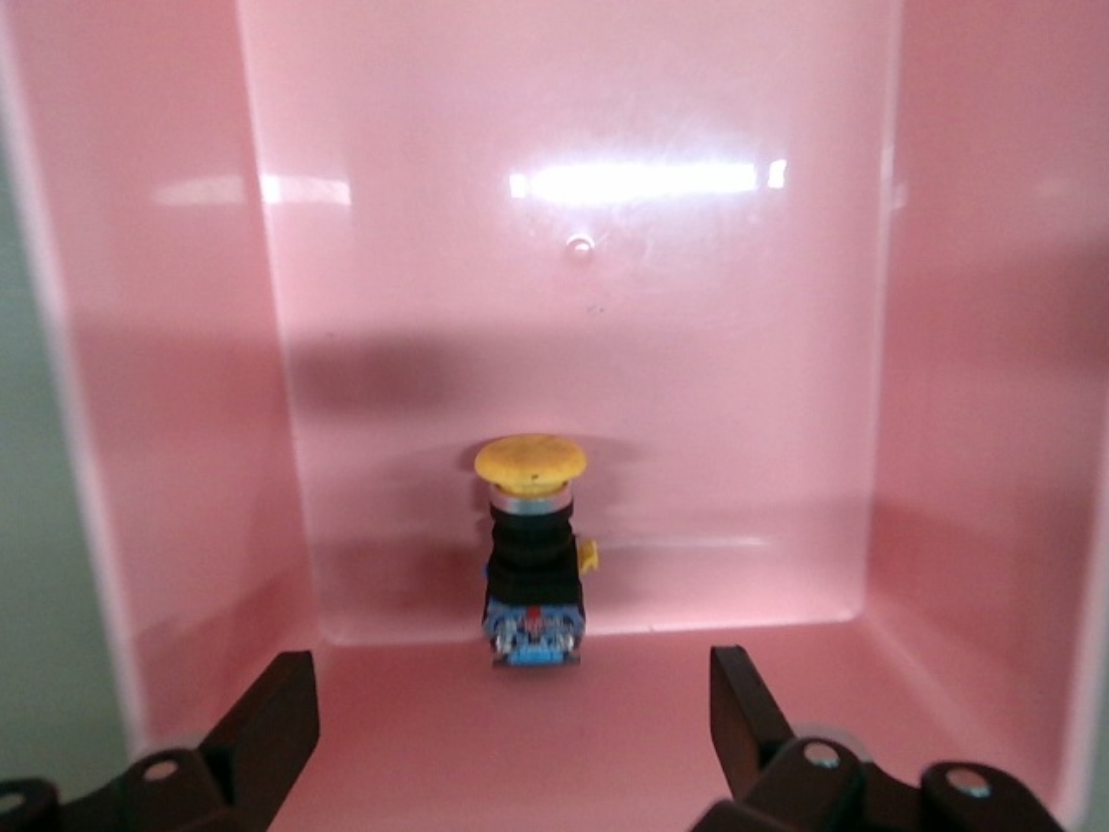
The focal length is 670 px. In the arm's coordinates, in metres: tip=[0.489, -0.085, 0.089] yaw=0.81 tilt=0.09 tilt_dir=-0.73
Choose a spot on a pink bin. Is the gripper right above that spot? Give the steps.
Pink bin: pixel (572, 191)
Spot straight below the gripper: (525, 548)
Gap right in the picture ≈ 0.017 m
Gap up in the picture ≈ 0.121 m
Picture right, in the arm's axes = (cos(yaw), sin(yaw)) = (cos(0.81), sin(0.81)) = (0.689, 0.724)
Picture up, in the arm's axes = (-sin(yaw), cos(yaw)) = (-0.724, 0.689)
Move = gap right · picture right + gap up · picture up = 0.017 · (0.689, 0.724) + 0.121 · (-0.724, 0.689) = (-0.076, 0.096) m
New position = tip + move = (0.489, -0.085) + (-0.076, 0.096) = (0.413, 0.011) m
Length of the move = √((-0.076)² + 0.096²) = 0.122 m
Lined up (within 0.02 m)? 0.122 ≥ 0.02, so no
